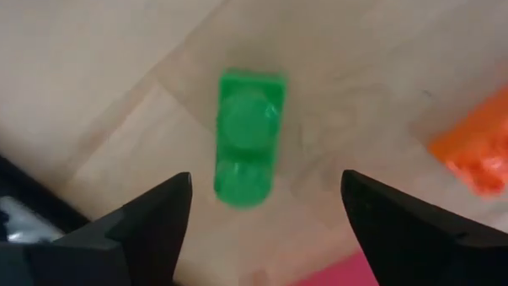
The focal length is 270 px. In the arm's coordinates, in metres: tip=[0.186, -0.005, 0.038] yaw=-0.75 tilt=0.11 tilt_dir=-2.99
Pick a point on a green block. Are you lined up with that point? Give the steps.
Green block: pixel (249, 140)
Going straight down, the gripper lands at: (265, 169)
Error right in the picture ~ -0.007 m
Error up in the picture ~ 0.014 m
Picture right, in the arm's axes = (cos(yaw), sin(yaw)) = (cos(-0.75), sin(-0.75)) = (0.732, -0.682)
Picture up, in the arm's axes = (-sin(yaw), cos(yaw)) = (0.682, 0.732)
Move = error right * picture right + error up * picture up = -0.007 * (0.732, -0.682) + 0.014 * (0.682, 0.732) = (0.004, 0.015) m
Target = tip + move = (0.186, -0.005) + (0.004, 0.015) = (0.190, 0.010) m
Distance to move = sqrt(0.004**2 + 0.015**2) = 0.016 m
Lined up (within 0.02 m)? 0.016 < 0.02, so yes
